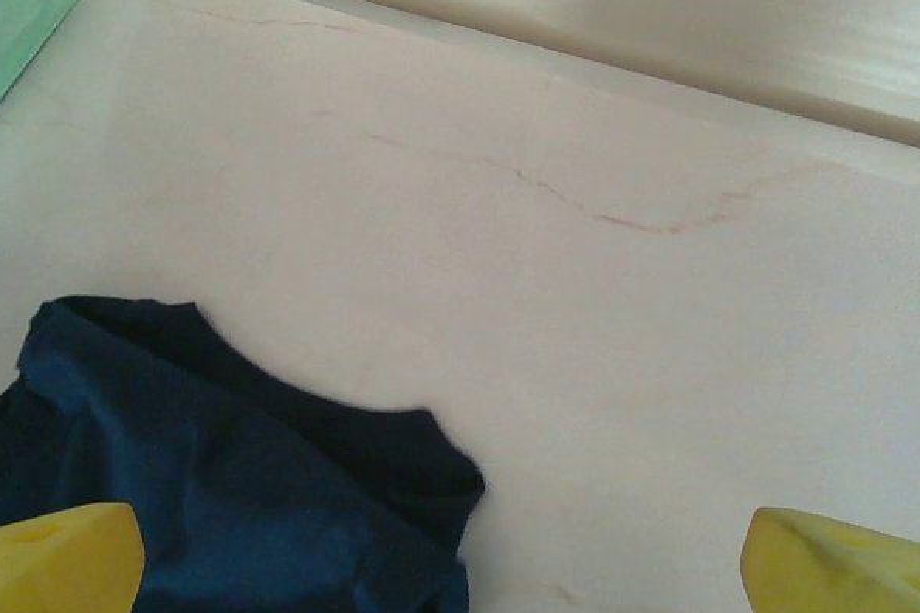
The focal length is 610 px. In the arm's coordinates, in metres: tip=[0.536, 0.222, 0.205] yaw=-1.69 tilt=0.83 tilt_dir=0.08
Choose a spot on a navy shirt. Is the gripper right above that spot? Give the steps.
Navy shirt: pixel (206, 522)
Where the gripper would land: (527, 535)
Offset right in the image ≈ -0.138 m
Offset up in the image ≈ 0.004 m
Image right, in the arm's axes = (cos(yaw), sin(yaw)) = (cos(-1.69), sin(-1.69)) = (-0.119, -0.993)
Image up, in the arm's axes = (-sin(yaw), cos(yaw)) = (0.993, -0.119)
Move = offset right * image right + offset up * image up = -0.138 * (-0.119, -0.993) + 0.004 * (0.993, -0.119) = (0.020, 0.137) m
Goal = tip + move = (0.536, 0.222) + (0.020, 0.137) = (0.556, 0.359) m
Length of the move = sqrt(0.020^2 + 0.137^2) = 0.138 m
Lined up (within 0.02 m)? 0.138 >= 0.02, so no
